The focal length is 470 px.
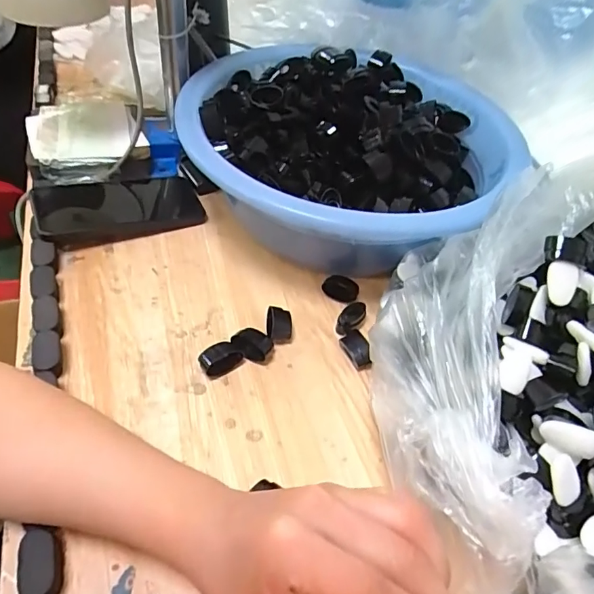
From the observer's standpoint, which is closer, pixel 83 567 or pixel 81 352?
pixel 83 567

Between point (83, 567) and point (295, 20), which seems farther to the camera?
point (295, 20)

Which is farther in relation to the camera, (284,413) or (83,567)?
(284,413)

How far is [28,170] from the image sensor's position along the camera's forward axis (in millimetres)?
496

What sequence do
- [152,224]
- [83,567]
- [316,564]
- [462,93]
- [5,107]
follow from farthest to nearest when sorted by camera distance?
[5,107] > [462,93] > [152,224] > [83,567] > [316,564]

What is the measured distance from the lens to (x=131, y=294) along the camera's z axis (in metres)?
0.436

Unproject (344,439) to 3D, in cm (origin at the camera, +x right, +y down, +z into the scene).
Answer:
(3.6, 10.8, 35.6)

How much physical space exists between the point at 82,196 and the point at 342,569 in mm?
462

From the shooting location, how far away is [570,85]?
0.548 metres

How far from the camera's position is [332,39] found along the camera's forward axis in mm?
630

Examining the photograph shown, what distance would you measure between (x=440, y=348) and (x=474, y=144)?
14.16 inches

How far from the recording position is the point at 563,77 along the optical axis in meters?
0.541

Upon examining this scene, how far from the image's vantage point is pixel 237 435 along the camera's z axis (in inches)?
13.93

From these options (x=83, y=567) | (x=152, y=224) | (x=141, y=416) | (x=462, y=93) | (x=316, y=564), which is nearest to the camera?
(x=316, y=564)

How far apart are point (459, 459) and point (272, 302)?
23.9 centimetres

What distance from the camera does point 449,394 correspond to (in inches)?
10.90

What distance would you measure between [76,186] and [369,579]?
46.9cm

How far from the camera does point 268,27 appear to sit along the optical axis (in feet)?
2.034

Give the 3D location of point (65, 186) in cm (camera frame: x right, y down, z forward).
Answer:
(-24.4, -11.6, 49.5)

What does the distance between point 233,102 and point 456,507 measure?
44.1 cm

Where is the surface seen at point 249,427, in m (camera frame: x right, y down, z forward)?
(-0.036, 0.099, 0.357)

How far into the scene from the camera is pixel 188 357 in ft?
1.285

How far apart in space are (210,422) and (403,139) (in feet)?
1.136
